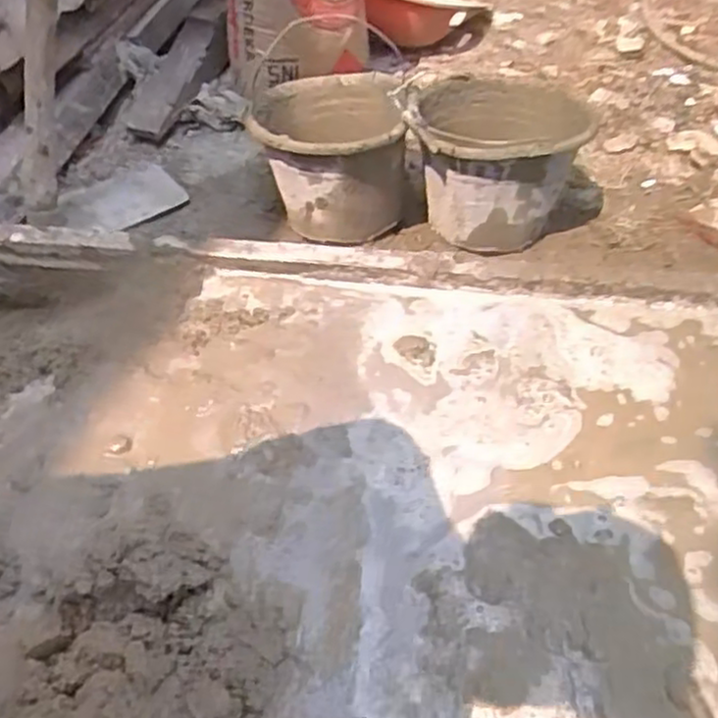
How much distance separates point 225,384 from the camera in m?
0.91

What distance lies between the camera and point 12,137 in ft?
4.30

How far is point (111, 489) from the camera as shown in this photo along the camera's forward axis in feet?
2.65

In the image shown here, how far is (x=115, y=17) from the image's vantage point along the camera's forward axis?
155.4 centimetres

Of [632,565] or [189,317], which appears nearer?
[632,565]

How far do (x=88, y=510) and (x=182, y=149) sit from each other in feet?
3.07

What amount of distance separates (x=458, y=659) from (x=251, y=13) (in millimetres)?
1323

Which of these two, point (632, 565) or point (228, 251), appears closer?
point (632, 565)

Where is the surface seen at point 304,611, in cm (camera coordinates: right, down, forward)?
(-5.3, 24.4, 72.6)

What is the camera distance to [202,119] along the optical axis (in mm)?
1551

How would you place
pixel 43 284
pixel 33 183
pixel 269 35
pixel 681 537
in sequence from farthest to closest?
pixel 269 35 > pixel 33 183 > pixel 43 284 > pixel 681 537

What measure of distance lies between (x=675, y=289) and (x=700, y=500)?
0.32 metres

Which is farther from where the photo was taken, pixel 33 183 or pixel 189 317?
pixel 33 183

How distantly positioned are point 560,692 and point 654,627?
0.11 m

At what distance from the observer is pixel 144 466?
82.9 cm

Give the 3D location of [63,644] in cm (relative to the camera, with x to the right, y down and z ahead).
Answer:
(-27.3, 26.4, 69.3)

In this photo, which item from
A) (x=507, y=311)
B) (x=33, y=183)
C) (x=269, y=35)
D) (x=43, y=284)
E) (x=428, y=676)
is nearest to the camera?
(x=428, y=676)

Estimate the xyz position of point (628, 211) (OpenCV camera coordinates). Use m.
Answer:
(0.509, -0.279, 1.418)

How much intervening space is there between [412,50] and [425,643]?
156.0 centimetres

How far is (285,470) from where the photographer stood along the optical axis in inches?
32.71

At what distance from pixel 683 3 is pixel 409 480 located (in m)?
1.95

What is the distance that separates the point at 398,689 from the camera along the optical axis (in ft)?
2.26

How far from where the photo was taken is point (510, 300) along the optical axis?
1.03 m
